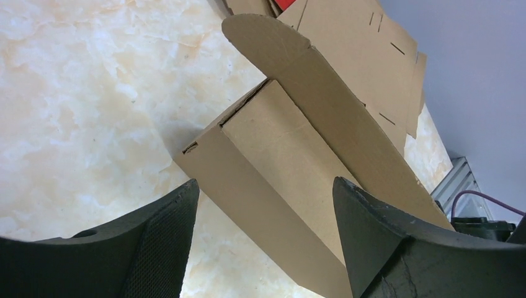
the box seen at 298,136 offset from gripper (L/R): right: 0.024m
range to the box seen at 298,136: 0.208m
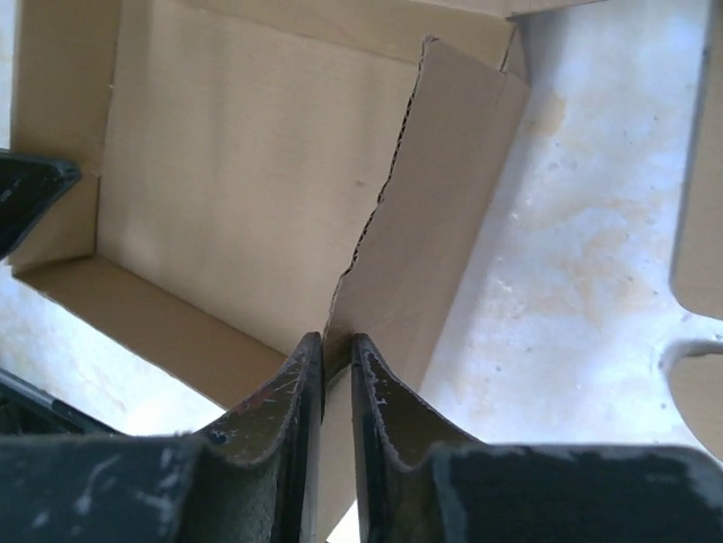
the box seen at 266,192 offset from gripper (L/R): left: 0.045m
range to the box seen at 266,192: 0.283m
